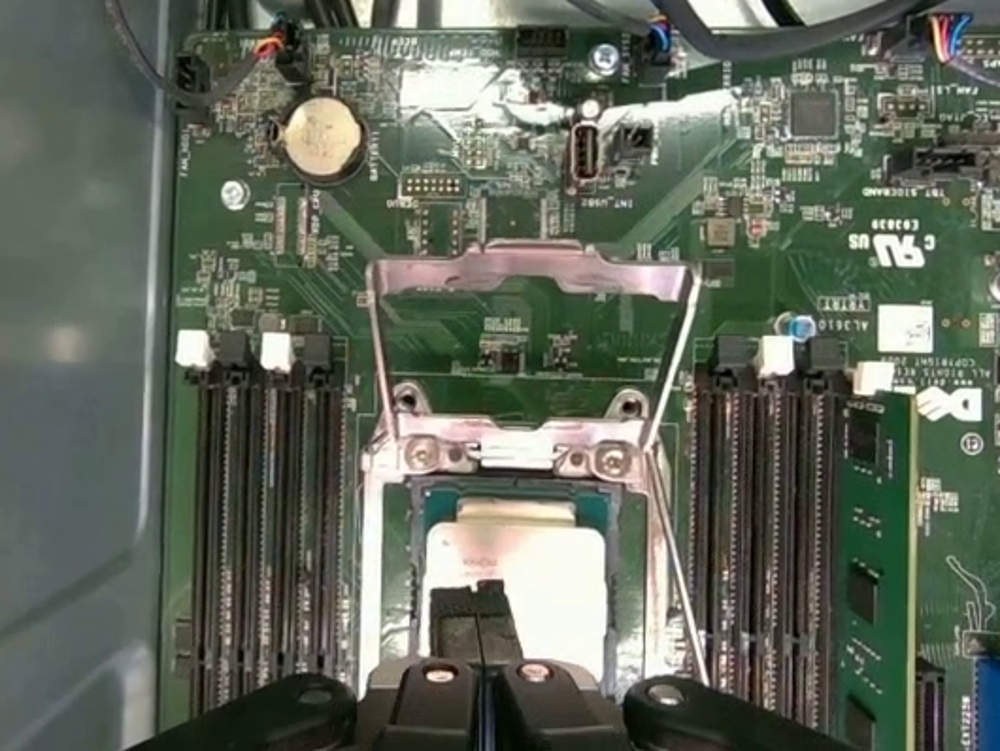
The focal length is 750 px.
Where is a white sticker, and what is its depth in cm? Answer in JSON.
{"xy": [904, 325], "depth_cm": 18.2}
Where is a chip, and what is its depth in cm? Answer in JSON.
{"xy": [816, 108], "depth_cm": 18.5}
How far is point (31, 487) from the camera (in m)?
0.141
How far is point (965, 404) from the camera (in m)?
0.180
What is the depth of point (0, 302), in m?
0.131
